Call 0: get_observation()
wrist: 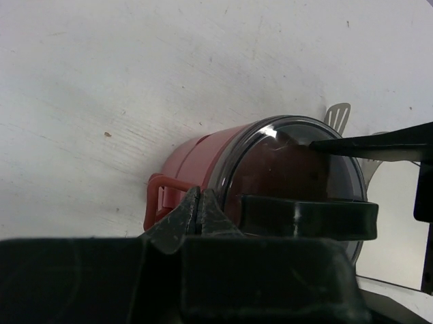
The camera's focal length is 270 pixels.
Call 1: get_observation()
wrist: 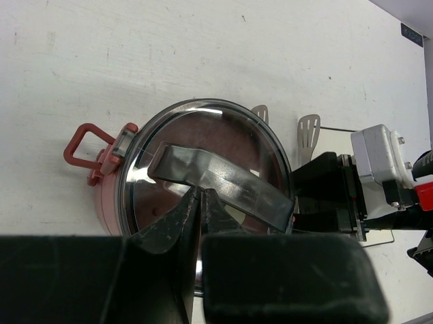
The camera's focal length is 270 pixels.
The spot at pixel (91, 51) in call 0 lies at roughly 27.4cm from the camera.
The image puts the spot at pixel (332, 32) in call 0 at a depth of 41.8cm.
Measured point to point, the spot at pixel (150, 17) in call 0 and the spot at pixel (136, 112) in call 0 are 11.0cm apart.
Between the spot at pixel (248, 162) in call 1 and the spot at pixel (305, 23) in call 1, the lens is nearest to the spot at pixel (248, 162) in call 1.
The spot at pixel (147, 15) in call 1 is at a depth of 33.7cm.
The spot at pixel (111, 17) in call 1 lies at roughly 31.5cm from the camera.
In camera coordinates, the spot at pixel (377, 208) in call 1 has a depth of 21.4cm.
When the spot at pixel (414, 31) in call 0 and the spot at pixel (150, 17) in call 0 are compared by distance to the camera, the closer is the spot at pixel (150, 17) in call 0.
